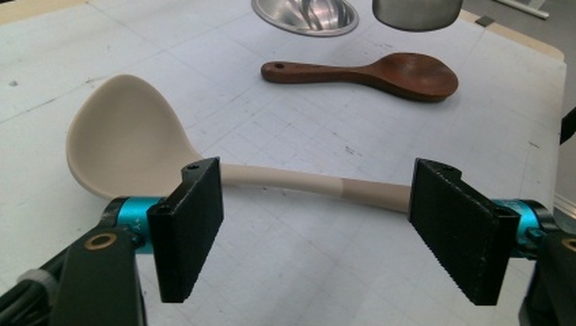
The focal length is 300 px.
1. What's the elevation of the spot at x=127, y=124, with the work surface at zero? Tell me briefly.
Its height is 32 mm.
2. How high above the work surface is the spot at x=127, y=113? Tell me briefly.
It's 37 mm up.
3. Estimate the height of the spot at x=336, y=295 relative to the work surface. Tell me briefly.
Its height is 0 mm.
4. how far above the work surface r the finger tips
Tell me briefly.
The tips are 89 mm up.
